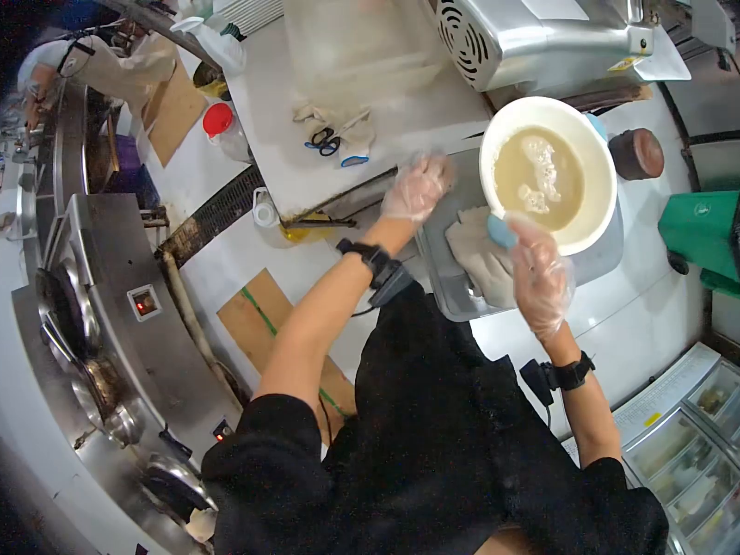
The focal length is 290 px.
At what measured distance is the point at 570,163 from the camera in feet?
1.241

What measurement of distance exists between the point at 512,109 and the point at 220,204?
4.754 feet

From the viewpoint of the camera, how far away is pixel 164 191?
1394 millimetres

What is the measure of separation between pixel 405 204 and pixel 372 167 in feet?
0.840

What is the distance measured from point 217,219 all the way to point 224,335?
638 millimetres

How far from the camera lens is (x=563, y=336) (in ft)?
0.957

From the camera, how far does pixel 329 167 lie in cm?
59.1

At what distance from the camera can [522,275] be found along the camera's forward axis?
292 mm

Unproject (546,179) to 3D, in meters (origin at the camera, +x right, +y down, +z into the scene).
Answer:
(0.295, -0.170, 0.394)

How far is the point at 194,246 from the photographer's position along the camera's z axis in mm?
1374

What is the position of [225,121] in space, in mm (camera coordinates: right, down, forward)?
(-492, -521, 758)

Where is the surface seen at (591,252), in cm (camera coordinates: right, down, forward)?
(42.9, -5.4, 42.8)

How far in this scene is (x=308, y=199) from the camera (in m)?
0.622

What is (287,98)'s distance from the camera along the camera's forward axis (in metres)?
0.546

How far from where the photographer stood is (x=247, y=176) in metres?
1.321
